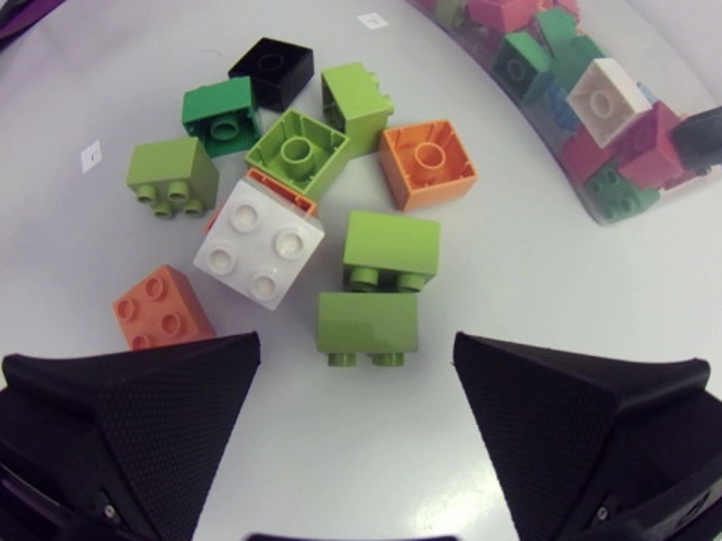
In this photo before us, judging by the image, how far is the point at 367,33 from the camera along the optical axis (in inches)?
7.05

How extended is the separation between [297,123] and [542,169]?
12.9 centimetres

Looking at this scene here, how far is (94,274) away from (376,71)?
187mm

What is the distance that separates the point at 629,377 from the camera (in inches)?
1.81

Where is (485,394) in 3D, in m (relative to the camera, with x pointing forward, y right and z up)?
(0.091, 0.036, -0.036)

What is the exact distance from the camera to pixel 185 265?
0.138 m

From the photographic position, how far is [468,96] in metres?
0.170

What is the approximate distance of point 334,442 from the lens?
0.409 ft

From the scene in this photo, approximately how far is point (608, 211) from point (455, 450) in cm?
13.9

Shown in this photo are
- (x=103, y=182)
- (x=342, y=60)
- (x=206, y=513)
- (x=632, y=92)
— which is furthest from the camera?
(x=342, y=60)

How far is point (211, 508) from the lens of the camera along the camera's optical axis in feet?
0.369

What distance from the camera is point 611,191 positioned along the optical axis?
0.133 meters

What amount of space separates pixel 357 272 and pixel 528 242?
3.57 inches

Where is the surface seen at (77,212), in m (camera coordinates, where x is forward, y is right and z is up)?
(0.140, -0.158, 0.030)

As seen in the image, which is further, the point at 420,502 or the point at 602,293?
the point at 602,293

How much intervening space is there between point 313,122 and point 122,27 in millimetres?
235

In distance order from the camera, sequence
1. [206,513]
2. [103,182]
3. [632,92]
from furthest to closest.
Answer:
1. [103,182]
2. [206,513]
3. [632,92]

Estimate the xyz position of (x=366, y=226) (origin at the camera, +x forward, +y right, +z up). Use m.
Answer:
(0.113, 0.002, 0.015)

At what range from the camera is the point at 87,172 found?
0.146 metres

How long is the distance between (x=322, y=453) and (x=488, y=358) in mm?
78

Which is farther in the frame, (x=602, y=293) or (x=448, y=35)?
(x=448, y=35)

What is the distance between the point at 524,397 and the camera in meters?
0.071

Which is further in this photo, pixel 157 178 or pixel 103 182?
pixel 103 182
